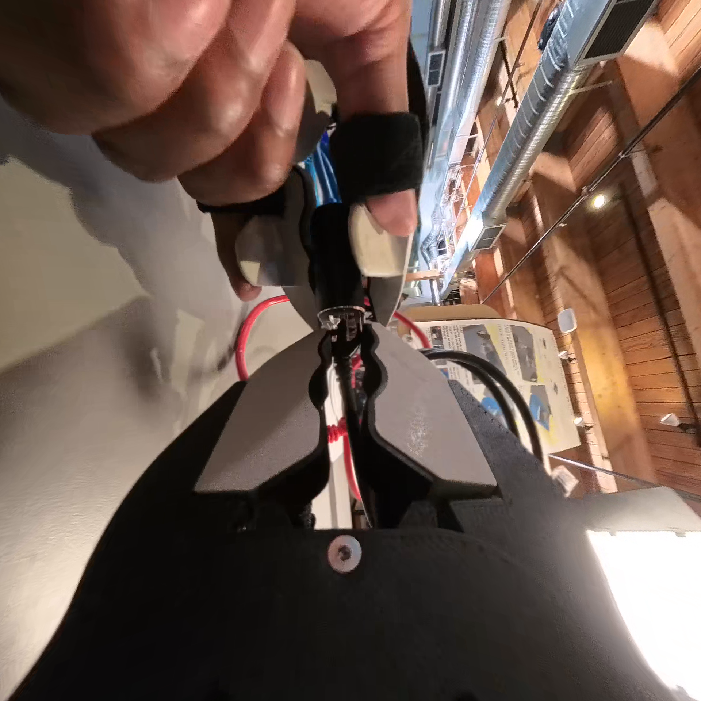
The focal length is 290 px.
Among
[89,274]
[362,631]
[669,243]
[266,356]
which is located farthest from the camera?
[669,243]

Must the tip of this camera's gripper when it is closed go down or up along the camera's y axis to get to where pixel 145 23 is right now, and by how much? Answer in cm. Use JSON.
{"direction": "up", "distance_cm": 4.5}

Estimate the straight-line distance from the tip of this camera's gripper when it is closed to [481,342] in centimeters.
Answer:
54.3

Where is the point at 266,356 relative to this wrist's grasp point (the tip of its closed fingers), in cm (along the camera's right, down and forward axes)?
(-7.4, 1.4, 11.7)

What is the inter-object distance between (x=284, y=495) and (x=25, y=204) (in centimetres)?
11.7

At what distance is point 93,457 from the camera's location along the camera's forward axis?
10.1cm

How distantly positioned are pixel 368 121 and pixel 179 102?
2.25 inches

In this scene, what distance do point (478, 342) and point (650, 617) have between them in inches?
20.50

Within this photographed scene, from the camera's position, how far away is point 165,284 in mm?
146

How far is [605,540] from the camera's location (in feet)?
1.81

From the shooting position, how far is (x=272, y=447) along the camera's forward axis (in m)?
0.07

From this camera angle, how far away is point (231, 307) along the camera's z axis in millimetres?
211

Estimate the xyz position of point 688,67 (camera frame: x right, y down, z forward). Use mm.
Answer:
(2501, -2095, 2179)

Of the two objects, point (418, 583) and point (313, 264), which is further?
point (313, 264)

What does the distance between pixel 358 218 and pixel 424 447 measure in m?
0.08

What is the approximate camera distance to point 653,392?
277.5 centimetres

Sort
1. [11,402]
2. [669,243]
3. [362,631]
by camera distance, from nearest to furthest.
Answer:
[362,631] → [11,402] → [669,243]

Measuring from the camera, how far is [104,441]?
0.346 feet

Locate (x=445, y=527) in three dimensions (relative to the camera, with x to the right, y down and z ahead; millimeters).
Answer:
(20, 37, 62)

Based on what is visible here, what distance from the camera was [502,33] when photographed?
411.2 cm

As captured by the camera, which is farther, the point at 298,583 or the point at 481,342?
the point at 481,342

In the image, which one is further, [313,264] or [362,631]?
[313,264]

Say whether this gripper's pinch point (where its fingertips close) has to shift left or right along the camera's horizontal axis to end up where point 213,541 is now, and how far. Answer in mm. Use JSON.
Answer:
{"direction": "left", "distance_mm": 25}

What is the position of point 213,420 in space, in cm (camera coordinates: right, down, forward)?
(-3.7, 1.9, 8.0)

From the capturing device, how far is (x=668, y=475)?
2.72m

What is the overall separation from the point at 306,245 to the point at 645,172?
3.29 metres

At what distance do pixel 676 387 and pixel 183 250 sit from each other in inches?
149.03
